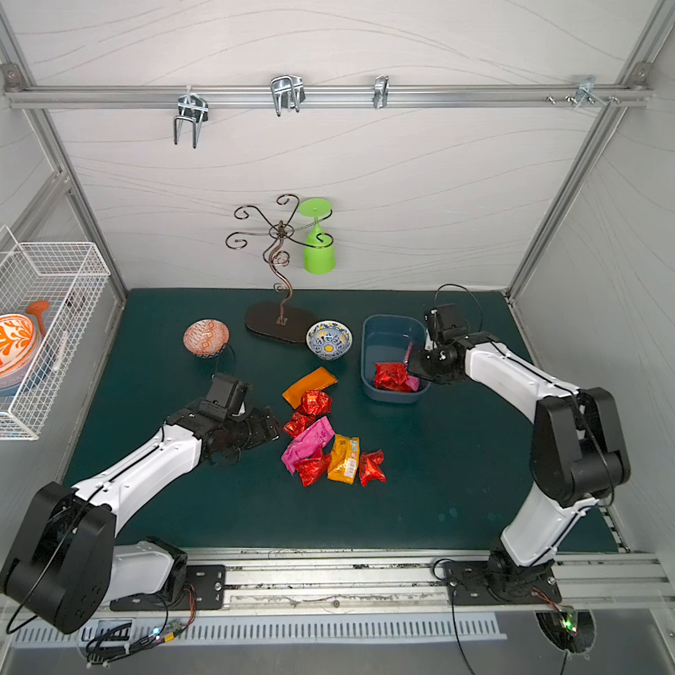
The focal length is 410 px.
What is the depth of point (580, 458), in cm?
49.0
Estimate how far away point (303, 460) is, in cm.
86.8
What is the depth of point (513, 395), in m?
0.588
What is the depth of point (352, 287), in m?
1.247
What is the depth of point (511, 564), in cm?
65.3
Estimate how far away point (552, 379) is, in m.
0.560
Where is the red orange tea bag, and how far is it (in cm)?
(314, 401), 96.8 cm
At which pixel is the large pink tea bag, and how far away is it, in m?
(318, 435), 0.907 m
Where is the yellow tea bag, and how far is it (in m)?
(344, 458), 0.879 m
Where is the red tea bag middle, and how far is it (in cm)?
(298, 421), 94.2 cm
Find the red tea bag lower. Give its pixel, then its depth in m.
(313, 468), 0.865 m
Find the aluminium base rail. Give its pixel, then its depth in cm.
(350, 581), 76.7 cm
